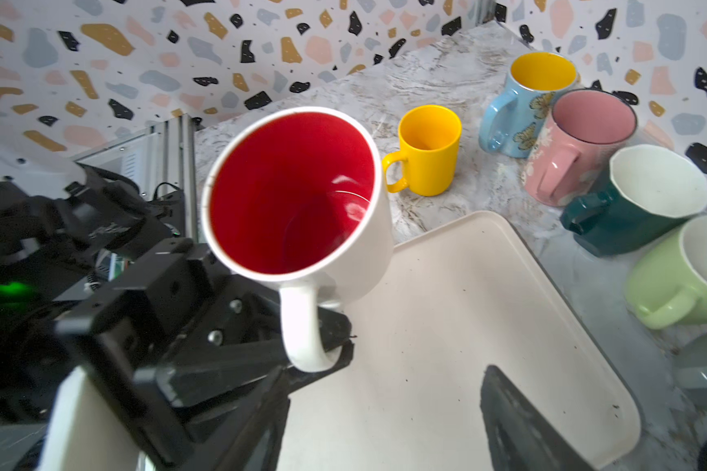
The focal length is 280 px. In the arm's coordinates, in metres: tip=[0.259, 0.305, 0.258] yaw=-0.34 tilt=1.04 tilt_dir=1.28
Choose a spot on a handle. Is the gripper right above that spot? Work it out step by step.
Handle: at (300, 322)
Where the gripper would land: (404, 402)
Offset right in the image ≈ -0.036 m
Offset up in the image ≈ 0.022 m
Image right, in the arm's axes = (cos(yaw), sin(yaw)) = (cos(-0.34), sin(-0.34)) = (0.943, -0.333)
Image up, in the arm's axes = (-sin(yaw), cos(yaw)) = (0.333, 0.943)
Move = offset right × image right + offset up × image up = -0.036 × (0.943, -0.333) + 0.022 × (0.333, 0.943) = (-0.027, 0.033) m
Goal = tip + move = (0.259, 0.305) + (-0.027, 0.033) = (0.232, 0.338) m
Distance to move = √((-0.027)² + 0.033²) = 0.043 m
Lined up (within 0.02 m)? 0.043 ≥ 0.02, so no
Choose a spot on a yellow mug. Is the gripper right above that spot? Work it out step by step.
Yellow mug: at (430, 125)
Where the gripper would land: (404, 402)
Offset right in the image ≈ 0.054 m
Offset up in the image ≈ 0.311 m
Image right, in the arm's axes = (cos(yaw), sin(yaw)) = (cos(-0.34), sin(-0.34)) = (0.943, -0.333)
Image up, in the arm's axes = (-sin(yaw), cos(yaw)) = (0.333, 0.943)
Move = offset right × image right + offset up × image up = 0.054 × (0.943, -0.333) + 0.311 × (0.333, 0.943) = (0.154, 0.275) m
Goal = tip + move = (0.259, 0.305) + (0.154, 0.275) = (0.413, 0.580) m
Distance to move = √(0.154² + 0.275²) = 0.315 m
Lined up (within 0.02 m)? 0.315 ≥ 0.02, so no
